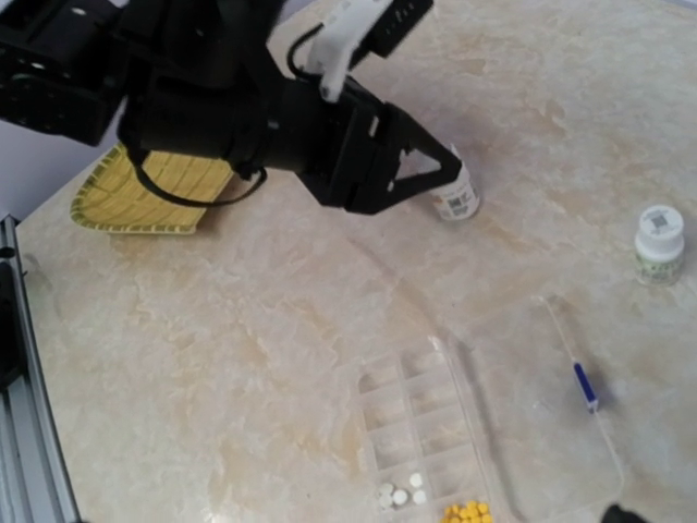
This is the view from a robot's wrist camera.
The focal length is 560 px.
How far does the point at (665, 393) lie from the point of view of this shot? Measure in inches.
around 11.1 inches

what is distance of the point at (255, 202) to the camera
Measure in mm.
around 515 millimetres

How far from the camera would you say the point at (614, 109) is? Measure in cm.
around 42.3 centimetres

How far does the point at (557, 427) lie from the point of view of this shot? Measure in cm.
around 29.6 centimetres

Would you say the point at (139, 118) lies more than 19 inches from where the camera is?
no

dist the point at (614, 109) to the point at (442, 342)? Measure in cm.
around 24.8 centimetres

